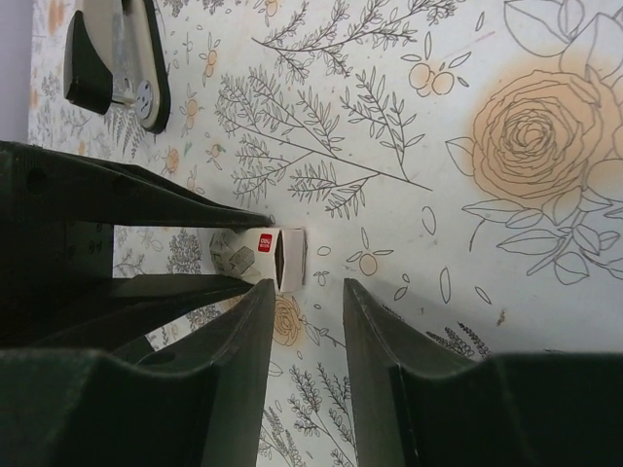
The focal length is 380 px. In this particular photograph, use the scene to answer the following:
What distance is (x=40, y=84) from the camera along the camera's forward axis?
0.555 m

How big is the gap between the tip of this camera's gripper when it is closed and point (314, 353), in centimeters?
5.4

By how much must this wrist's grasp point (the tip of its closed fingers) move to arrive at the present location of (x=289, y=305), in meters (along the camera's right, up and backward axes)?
(-0.010, -0.016, -0.049)

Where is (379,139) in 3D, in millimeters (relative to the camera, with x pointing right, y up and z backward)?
(28, 40, -157)

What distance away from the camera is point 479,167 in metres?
0.129

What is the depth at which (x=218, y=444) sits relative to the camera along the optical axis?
6.7 centimetres

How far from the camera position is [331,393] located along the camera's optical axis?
0.593 ft

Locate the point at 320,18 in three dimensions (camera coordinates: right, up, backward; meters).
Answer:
(0.004, 0.101, -0.176)

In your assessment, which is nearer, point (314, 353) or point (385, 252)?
point (385, 252)

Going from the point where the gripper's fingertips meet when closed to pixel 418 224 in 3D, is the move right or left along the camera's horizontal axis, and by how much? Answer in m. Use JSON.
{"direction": "right", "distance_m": 0.042}

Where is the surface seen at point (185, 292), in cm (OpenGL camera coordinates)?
(-5.8, -2.5, -17.4)

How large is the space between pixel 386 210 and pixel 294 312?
0.075 meters

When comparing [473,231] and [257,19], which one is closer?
[473,231]

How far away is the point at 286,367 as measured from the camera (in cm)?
20.2

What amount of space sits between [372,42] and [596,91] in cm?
8.4

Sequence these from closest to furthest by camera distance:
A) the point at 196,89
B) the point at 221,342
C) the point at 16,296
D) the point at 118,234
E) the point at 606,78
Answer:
1. the point at 221,342
2. the point at 606,78
3. the point at 16,296
4. the point at 196,89
5. the point at 118,234

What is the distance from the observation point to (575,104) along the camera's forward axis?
110 mm

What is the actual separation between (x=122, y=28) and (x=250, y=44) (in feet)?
0.528

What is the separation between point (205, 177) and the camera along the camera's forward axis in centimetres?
24.9

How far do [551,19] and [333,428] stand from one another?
181 millimetres

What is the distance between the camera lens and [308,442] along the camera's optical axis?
0.193 metres

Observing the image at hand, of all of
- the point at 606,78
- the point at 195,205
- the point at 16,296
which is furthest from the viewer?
the point at 195,205

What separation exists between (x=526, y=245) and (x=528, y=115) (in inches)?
1.61

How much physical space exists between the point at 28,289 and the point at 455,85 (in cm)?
16.6

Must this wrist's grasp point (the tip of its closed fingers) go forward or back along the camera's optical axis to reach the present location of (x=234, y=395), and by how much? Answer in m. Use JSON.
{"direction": "back", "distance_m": 0.076}

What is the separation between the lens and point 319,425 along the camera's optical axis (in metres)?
0.187
